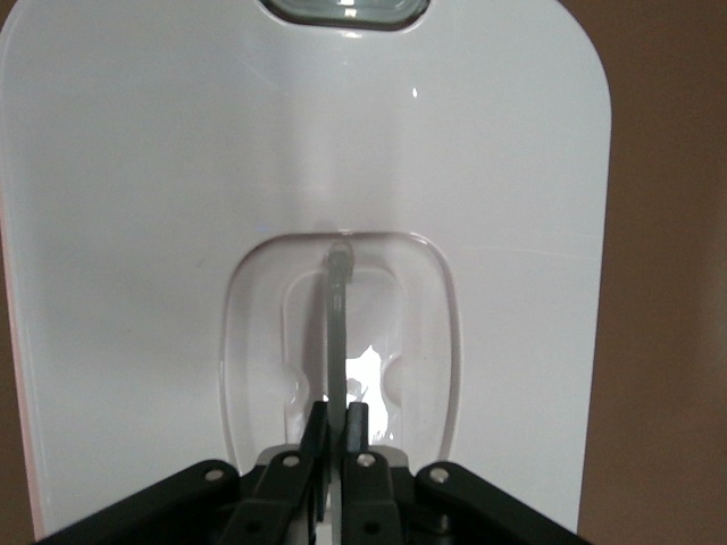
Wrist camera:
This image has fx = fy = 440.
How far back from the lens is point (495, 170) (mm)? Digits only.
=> 212
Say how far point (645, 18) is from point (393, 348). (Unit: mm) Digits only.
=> 386
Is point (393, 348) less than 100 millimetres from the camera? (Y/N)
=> N
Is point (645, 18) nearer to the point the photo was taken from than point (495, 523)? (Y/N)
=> N
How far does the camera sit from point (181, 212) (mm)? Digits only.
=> 190
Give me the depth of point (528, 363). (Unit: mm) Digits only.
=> 237
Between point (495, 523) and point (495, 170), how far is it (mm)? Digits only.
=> 162
